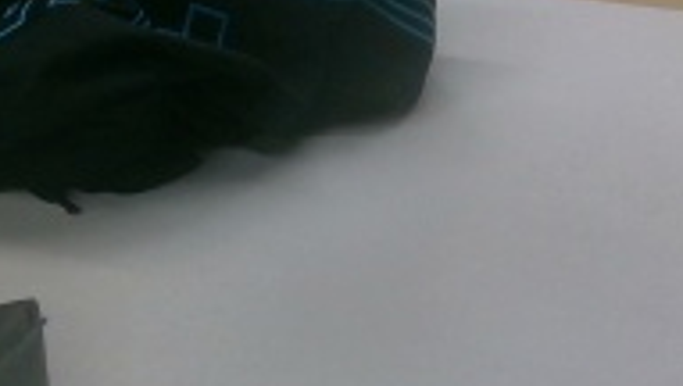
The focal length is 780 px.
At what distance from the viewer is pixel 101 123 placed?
26.0 cm

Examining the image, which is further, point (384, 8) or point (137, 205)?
point (384, 8)

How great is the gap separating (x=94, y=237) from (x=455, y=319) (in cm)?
12.3

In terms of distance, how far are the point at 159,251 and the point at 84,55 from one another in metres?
0.07

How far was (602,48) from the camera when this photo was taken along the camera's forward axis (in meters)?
0.37

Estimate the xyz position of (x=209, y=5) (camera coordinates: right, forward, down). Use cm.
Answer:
(-4.5, 27.4, -6.4)

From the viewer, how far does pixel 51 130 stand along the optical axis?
25.6 cm

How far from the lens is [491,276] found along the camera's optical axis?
225 mm

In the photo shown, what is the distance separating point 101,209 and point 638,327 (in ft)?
0.58

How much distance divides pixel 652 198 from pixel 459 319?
90 millimetres

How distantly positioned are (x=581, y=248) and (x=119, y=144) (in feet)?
0.50

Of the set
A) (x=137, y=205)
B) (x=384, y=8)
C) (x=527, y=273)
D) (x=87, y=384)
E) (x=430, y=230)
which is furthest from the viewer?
(x=384, y=8)

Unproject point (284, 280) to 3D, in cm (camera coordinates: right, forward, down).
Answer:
(-1.7, 22.8, 2.6)

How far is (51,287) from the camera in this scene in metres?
0.23

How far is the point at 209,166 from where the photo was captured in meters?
0.29

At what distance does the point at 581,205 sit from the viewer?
0.26m

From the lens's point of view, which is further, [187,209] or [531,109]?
[531,109]

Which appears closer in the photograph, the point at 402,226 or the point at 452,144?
the point at 402,226

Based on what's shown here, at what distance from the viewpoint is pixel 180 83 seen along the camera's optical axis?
0.27 m

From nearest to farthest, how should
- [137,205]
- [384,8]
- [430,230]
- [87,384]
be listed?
1. [87,384]
2. [430,230]
3. [137,205]
4. [384,8]

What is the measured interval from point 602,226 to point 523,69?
127 millimetres

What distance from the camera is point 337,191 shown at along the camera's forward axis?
0.27 metres

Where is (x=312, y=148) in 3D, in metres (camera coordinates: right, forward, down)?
(-0.011, 0.299, -0.016)
